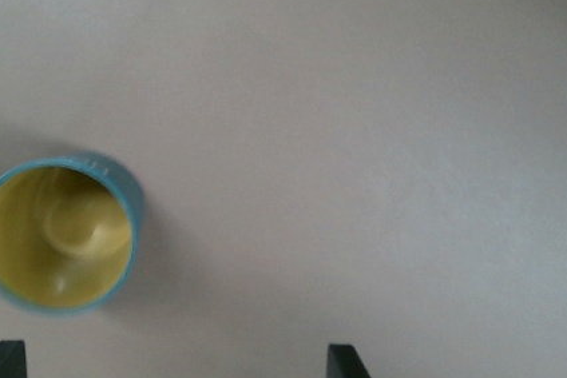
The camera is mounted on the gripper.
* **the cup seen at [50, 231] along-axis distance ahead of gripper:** 190 mm
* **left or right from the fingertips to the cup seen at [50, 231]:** left
